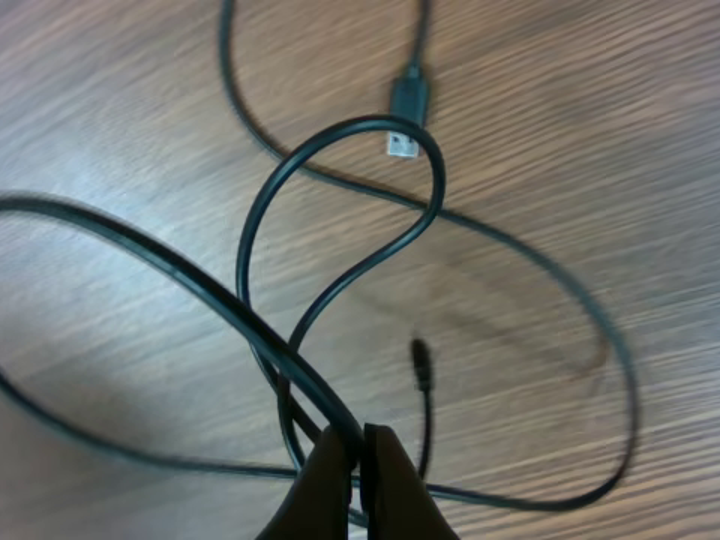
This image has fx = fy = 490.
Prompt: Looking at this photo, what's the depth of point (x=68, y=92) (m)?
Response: about 0.217 metres

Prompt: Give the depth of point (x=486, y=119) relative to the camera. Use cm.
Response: about 19.1 centimetres

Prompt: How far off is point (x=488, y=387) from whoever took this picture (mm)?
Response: about 213 millimetres

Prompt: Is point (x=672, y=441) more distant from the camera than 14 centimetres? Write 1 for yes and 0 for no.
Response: 1

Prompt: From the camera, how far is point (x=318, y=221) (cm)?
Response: about 21.0 centimetres

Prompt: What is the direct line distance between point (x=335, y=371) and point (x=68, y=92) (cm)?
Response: about 17.4 centimetres

